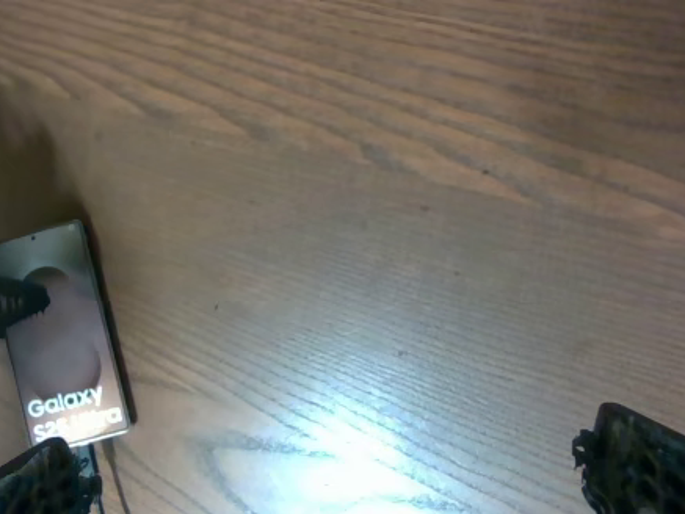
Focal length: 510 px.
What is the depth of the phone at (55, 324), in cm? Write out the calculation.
Actual size ≈ 16.1 cm
Endpoints: (34, 233), (84, 444)
Apparent size = √((84 - 34)² + (444 - 233)²) = 217 px
Depth = focal length × actual size / apparent size = 510 × 16.1 / 217 = 37.8 cm
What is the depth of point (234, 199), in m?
0.344
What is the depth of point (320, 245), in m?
0.324
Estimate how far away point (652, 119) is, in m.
0.260
